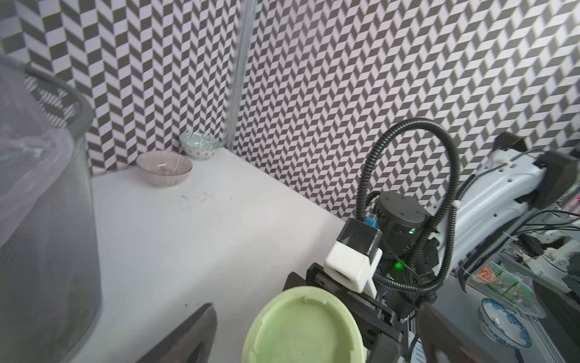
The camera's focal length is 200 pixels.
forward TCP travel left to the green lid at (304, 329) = 20 millimeters
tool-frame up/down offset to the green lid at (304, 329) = down 50 millimeters
